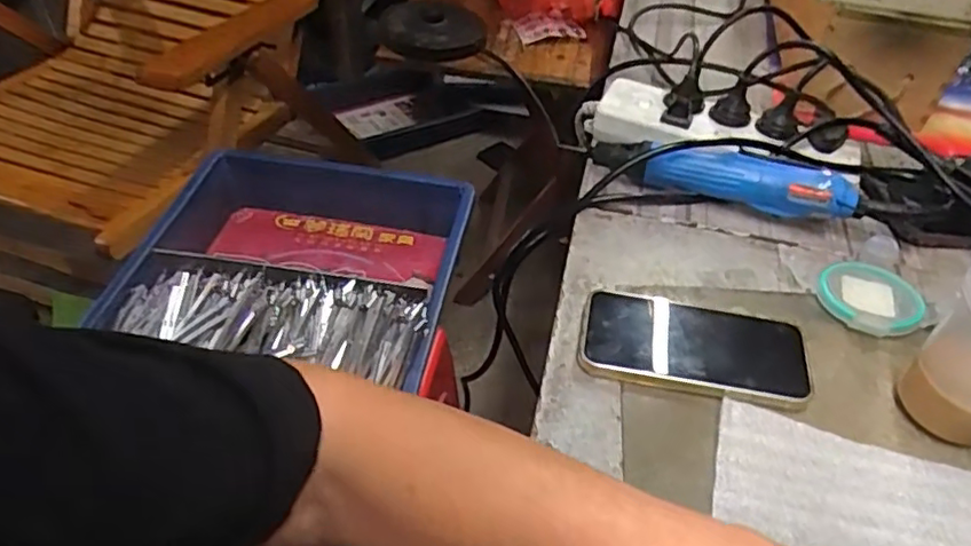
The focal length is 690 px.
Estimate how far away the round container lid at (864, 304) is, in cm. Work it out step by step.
Edge pixels: (816, 281), (926, 318)
Actual span across the line of sight: about 8.5 cm
Span in pixels = sqrt((926 - 816)^2 + (318 - 281)^2) = 116 px
Depth = focal length * actual span / span in pixels = 690 * 8.5 / 116 = 50.6 cm
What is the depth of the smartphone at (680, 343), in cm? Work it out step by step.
Edge pixels: (581, 327), (808, 368)
Actual span across the line of sight: about 15.4 cm
Span in pixels = sqrt((808 - 581)^2 + (368 - 327)^2) = 231 px
Depth = focal length * actual span / span in pixels = 690 * 15.4 / 231 = 46.0 cm
